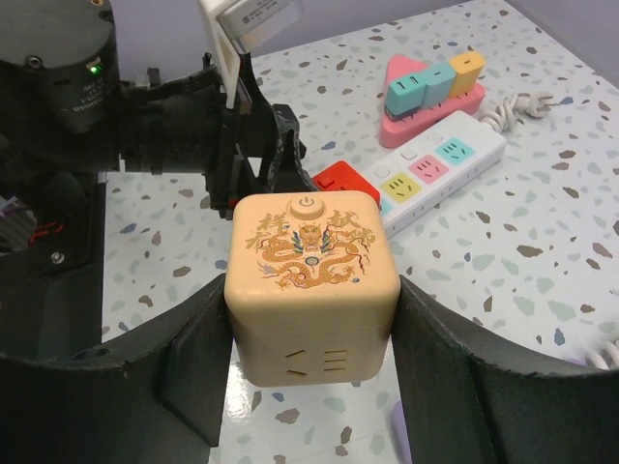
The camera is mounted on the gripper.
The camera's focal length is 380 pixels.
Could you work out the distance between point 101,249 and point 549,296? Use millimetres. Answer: 491 millimeters or so.
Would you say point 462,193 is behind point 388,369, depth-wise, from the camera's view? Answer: yes
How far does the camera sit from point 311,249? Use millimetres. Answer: 127 millimeters or so.
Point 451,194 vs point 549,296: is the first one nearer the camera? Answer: no
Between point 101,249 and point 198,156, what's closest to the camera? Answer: Point 198,156 is the nearer one.
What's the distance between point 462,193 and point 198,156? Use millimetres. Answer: The distance is about 316 millimeters.
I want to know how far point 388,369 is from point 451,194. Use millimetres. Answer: Straight line: 217 millimeters.
